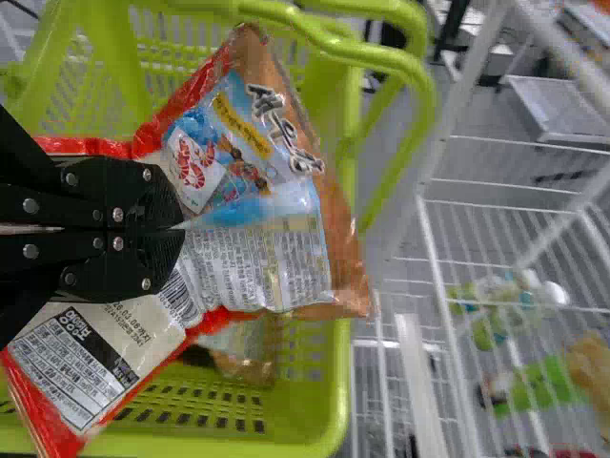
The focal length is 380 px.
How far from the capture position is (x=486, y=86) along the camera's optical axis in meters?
2.164

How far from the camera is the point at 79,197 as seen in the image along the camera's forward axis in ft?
0.374

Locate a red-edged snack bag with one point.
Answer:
(258, 247)

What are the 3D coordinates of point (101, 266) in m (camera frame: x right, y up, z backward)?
(-0.065, -0.013, -0.117)

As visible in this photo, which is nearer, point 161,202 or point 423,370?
point 161,202

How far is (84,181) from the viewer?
115 mm

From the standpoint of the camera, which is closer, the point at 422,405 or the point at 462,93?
the point at 462,93

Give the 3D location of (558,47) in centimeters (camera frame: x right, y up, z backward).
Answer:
(18.0, 13.0, -26.9)

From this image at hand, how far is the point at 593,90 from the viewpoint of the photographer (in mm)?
233

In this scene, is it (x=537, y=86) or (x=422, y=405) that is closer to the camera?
(x=422, y=405)

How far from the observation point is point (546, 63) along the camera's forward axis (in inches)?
86.16

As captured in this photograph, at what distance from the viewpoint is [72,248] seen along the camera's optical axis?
0.344 feet

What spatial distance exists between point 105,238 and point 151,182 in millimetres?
30

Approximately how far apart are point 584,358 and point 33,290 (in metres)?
0.472

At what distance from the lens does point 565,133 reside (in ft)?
5.738

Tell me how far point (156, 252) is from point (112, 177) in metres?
0.034

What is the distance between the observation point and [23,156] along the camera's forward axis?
9.3 cm

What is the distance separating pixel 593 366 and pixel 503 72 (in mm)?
2161
